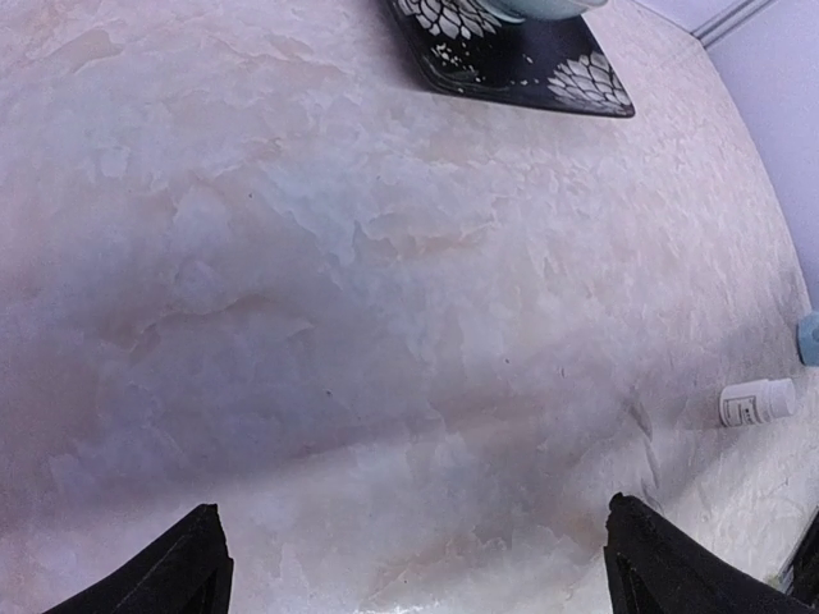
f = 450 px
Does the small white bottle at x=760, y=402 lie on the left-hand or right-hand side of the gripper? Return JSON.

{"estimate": "right"}

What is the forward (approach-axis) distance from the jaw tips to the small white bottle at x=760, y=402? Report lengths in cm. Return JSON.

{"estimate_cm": 14.0}

